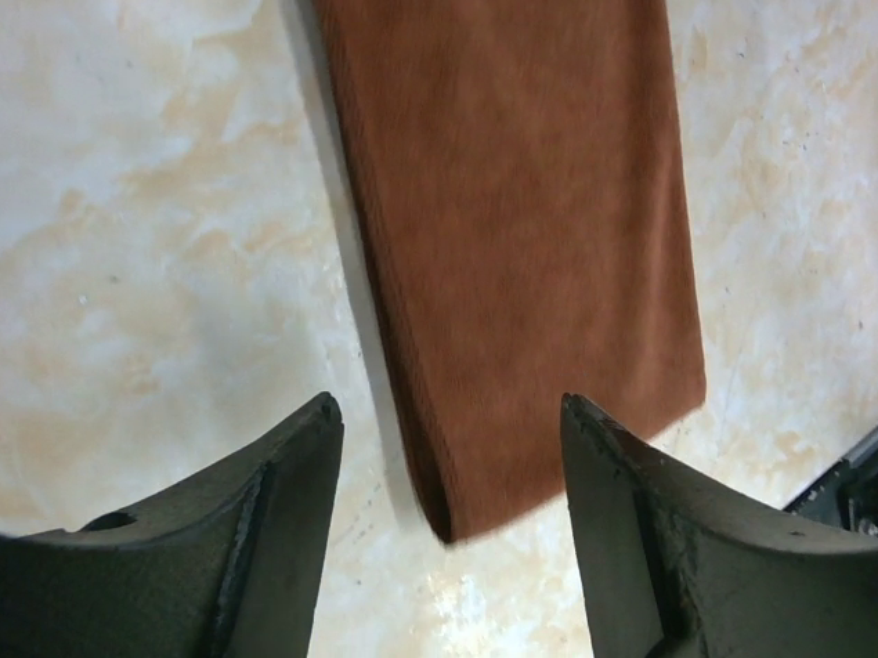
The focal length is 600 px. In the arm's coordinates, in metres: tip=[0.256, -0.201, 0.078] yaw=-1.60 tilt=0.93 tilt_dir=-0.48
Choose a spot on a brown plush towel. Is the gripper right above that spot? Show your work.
Brown plush towel: pixel (506, 96)
Where the gripper would land: (352, 377)
Offset right in the image ≈ 0.057 m
Offset up in the image ≈ 0.102 m
Image right, in the arm's axes = (cos(yaw), sin(yaw)) = (cos(-1.60), sin(-1.60)) = (-0.029, -1.000)
Image up, in the arm's axes = (-sin(yaw), cos(yaw)) = (1.000, -0.029)
Move = offset right × image right + offset up × image up = 0.057 × (-0.029, -1.000) + 0.102 × (1.000, -0.029) = (0.100, -0.060) m
New position = tip + move = (0.256, -0.201) + (0.100, -0.060) = (0.356, -0.261) m
Length of the move = √(0.100² + (-0.060)²) = 0.117 m
Lined up (within 0.02 m)? 0.117 ≥ 0.02, so no
